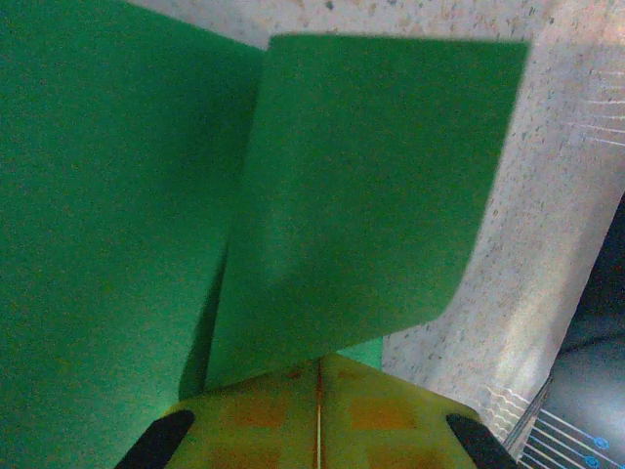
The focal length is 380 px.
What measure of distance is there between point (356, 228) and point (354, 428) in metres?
0.034

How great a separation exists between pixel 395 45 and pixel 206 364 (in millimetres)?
64

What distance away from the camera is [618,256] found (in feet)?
1.763

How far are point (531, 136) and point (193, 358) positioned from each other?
0.510 feet

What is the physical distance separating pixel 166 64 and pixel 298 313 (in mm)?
47

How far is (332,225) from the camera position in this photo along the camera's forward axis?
6.8cm

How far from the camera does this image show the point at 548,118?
0.536 ft

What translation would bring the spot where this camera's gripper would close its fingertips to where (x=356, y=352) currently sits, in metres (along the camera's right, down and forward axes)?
(0.010, -0.005, 0.002)

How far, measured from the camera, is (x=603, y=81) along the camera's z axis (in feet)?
0.694

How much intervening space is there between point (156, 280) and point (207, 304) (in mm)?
11

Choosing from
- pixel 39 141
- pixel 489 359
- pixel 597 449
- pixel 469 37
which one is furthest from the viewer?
pixel 597 449

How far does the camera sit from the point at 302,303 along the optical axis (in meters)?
0.072

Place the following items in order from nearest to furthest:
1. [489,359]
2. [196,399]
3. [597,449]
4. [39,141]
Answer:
[39,141]
[196,399]
[489,359]
[597,449]

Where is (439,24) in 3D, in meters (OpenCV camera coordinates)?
(0.029, -0.047, 0.085)

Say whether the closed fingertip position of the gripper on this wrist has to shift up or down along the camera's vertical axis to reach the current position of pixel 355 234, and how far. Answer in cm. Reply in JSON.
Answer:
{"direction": "up", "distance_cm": 3.4}

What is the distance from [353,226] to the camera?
2.80 inches

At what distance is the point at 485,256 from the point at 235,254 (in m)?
0.133

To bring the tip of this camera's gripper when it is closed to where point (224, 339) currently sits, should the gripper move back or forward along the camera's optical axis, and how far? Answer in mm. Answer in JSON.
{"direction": "back", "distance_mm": 26}

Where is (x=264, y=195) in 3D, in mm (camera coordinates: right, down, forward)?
(-8, -6, 60)

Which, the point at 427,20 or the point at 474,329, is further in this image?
the point at 474,329

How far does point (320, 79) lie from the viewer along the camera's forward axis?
0.055 m

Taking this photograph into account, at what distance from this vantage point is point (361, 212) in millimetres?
71

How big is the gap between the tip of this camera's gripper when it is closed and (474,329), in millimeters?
125

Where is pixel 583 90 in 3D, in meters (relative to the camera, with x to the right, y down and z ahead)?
(0.137, -0.072, 0.189)

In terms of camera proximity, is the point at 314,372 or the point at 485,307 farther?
the point at 485,307

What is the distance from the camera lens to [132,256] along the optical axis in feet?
0.170

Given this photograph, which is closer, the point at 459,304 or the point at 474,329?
the point at 459,304
